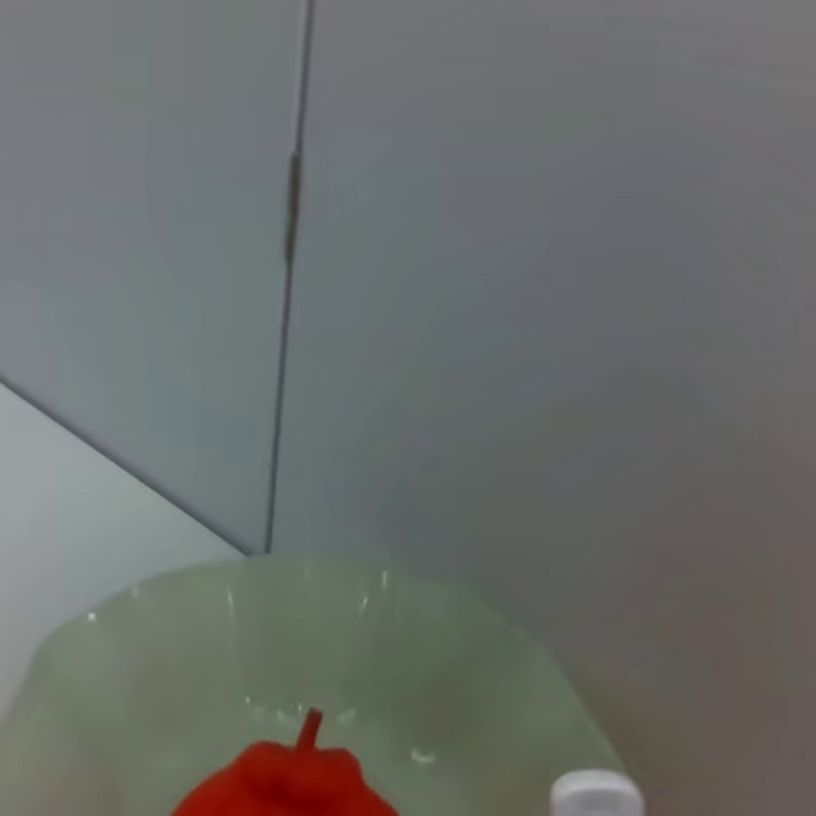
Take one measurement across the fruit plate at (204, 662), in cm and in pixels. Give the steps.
Real size: about 19.7 cm
Edge pixels: (22, 685), (570, 685)
Size in the image = 570 - 22 = 548 px
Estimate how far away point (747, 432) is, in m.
0.324
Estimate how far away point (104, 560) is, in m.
0.519
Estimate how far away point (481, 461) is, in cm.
40.3
